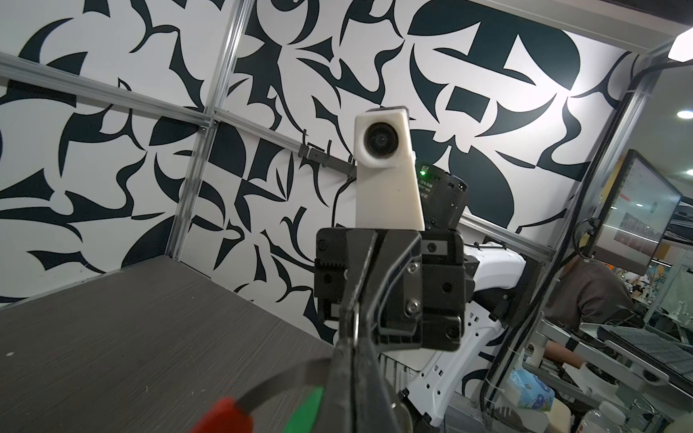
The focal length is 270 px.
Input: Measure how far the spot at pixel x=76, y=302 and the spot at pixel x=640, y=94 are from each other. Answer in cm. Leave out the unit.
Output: 130.2
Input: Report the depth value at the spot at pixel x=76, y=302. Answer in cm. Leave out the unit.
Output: 58.7
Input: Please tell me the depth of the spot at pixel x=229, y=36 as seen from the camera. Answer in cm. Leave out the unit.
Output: 76.8
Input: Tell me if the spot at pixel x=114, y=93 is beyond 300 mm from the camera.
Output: yes
